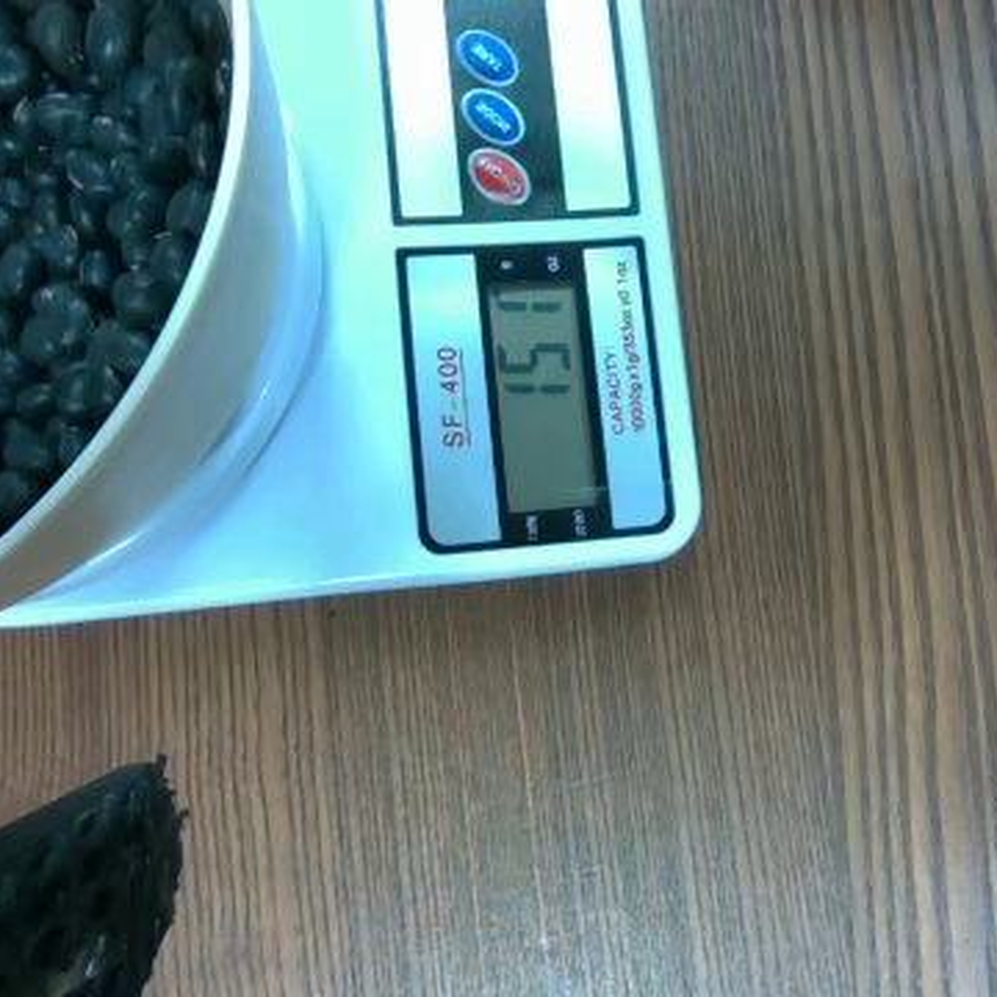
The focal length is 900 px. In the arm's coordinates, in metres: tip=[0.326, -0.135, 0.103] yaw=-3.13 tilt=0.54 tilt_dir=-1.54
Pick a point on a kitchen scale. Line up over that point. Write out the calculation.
Kitchen scale: pixel (458, 444)
Where the gripper would land: (620, 683)
Gap right in the image: about -0.035 m
Gap up in the image: about 0.053 m
Image right, in the arm's axes = (cos(yaw), sin(yaw)) = (cos(-3.13), sin(-3.13)) = (-1.000, -0.012)
Image up, in the arm's axes = (-sin(yaw), cos(yaw)) = (0.012, -1.000)
Move = gap right * image right + gap up * image up = -0.035 * (-1.000, -0.012) + 0.053 * (0.012, -1.000) = (0.036, -0.053) m
Goal = tip + move = (0.326, -0.135) + (0.036, -0.053) = (0.362, -0.188) m
Distance to move = sqrt(0.036^2 + (-0.053)^2) = 0.064 m
Lined up before moving (within 0.02 m)? 0.064 >= 0.02, so no
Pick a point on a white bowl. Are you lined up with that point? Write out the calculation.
White bowl: pixel (236, 292)
Where the gripper would land: (620, 683)
Gap right in the image: about -0.053 m
Gap up in the image: about 0.065 m
Image right, in the arm's axes = (cos(yaw), sin(yaw)) = (cos(-3.13), sin(-3.13)) = (-1.000, -0.012)
Image up, in the arm's axes = (-sin(yaw), cos(yaw)) = (0.012, -1.000)
Move = gap right * image right + gap up * image up = -0.053 * (-1.000, -0.012) + 0.065 * (0.012, -1.000) = (0.054, -0.064) m
Goal = tip + move = (0.326, -0.135) + (0.054, -0.064) = (0.380, -0.199) m
Distance to move = sqrt(0.054^2 + (-0.064)^2) = 0.084 m
Lined up (within 0.02 m)? 0.084 >= 0.02, so no
